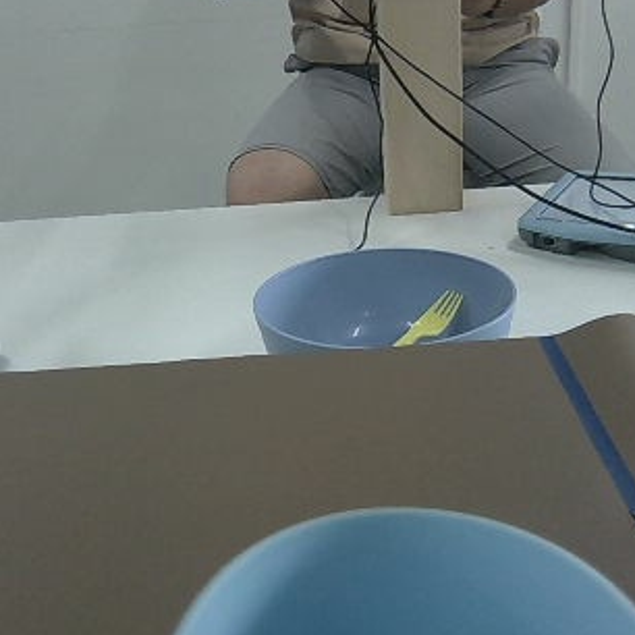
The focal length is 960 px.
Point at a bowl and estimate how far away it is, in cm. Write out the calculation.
Position in the image: (355, 299)
Edges: (253, 306), (512, 289)
Size in pixels = sqrt((512 - 253)^2 + (306 - 289)^2) = 260 px
Actual size ≈ 19.5 cm
Depth = focal length * actual size / size in pixels = 960 * 19.5 / 260 = 72.0 cm
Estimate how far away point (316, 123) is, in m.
1.394
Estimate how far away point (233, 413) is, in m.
0.553
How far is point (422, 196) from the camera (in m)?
1.186
